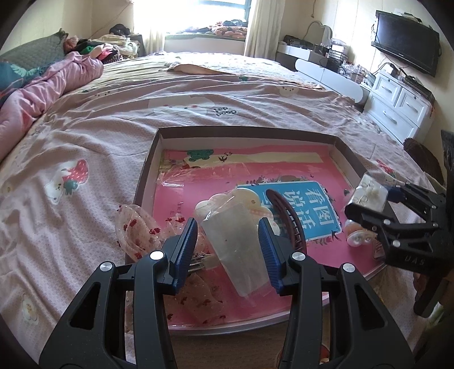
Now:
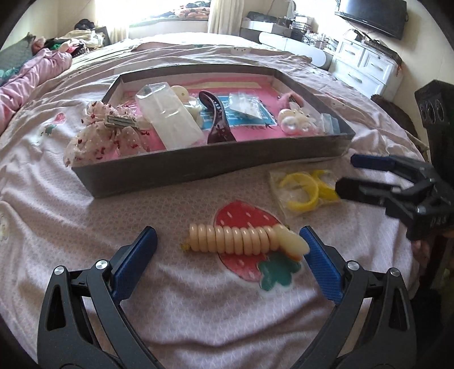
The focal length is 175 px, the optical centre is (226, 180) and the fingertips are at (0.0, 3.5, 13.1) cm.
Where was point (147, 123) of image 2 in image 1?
[214, 258]
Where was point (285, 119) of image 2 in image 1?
[353, 234]
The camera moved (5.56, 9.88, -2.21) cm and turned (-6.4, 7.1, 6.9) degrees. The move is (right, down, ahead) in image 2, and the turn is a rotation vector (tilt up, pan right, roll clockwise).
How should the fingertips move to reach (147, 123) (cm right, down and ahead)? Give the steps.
Same point in image 1: (214, 258)
Lens distortion: too large to triangulate
Depth: about 14.3 cm
Right of the camera: about -7.2 cm
Down from the camera: about -5.3 cm
From the fingertips = (right, down, depth) - fingertips = (-7.2, -5.3, 14.3) - (0.0, 3.5, 13.1) = (-7.2, -8.8, 1.2) cm
Is that point where the fingertips would close? no
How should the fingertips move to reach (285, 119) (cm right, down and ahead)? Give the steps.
Same point in image 1: (353, 234)
Lens distortion: too large to triangulate
Depth: about 19.3 cm
Right of the camera: about 7.0 cm
Down from the camera: about -7.3 cm
From the fingertips = (right, down, depth) - fingertips = (7.0, -7.3, 19.3) - (0.0, 3.5, 13.1) = (7.0, -10.8, 6.2) cm
Is that point where the fingertips would close? no
